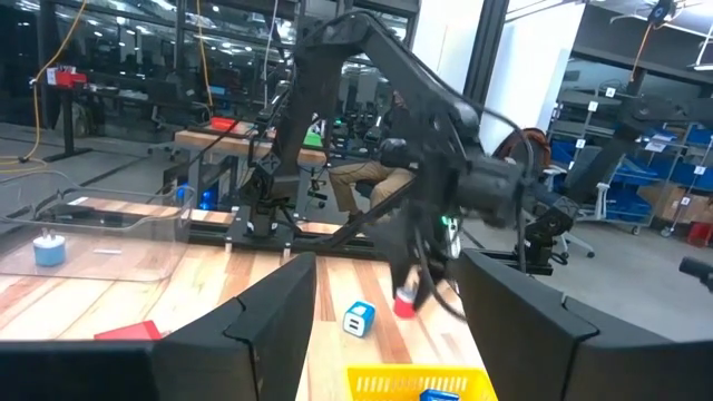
lateral/vertical alignment correction for the blue block near [360, 313]
Give it in centimetres. Format: JSON Count right and up as positive. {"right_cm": -0.9, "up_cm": -25.1}
To aim straight at the red block near [142, 330], how far up or down in the end effector's frame should the gripper travel, in centimetres? Format: JSON Count up as positive. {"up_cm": -20.6}
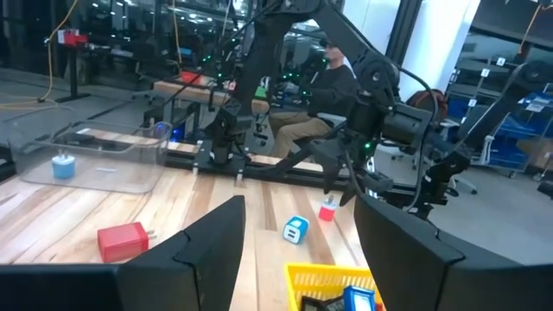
lateral/vertical alignment correction for the red block near [123, 238]
Give it in centimetres. Format: JSON Positive means right and up. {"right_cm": -22.2, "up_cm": -17.8}
To aim straight at the blue block near [296, 227], how far up or down in the end effector's frame should the gripper travel, in centimetres? Format: JSON Use signs: + is up. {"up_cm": -22.4}
